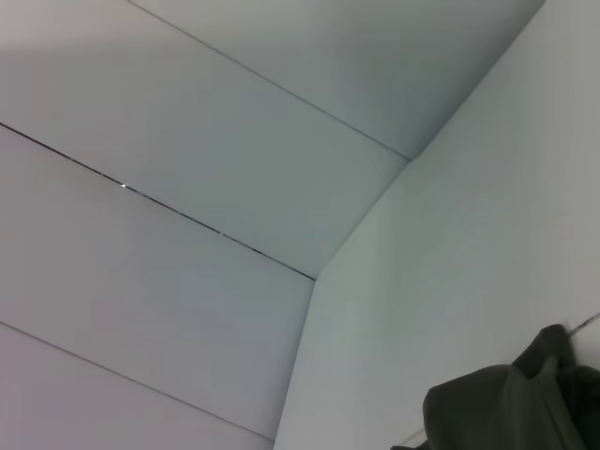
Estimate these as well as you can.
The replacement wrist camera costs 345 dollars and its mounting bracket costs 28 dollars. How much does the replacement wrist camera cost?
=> The replacement wrist camera costs 345 dollars.
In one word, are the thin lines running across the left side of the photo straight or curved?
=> Straight
From this vantage point, how far off is the spot at pixel column 511, row 408?
=> Roughly 16.4 in
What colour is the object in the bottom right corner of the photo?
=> It is a dark greenish grey.
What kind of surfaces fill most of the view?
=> Plain pale panels
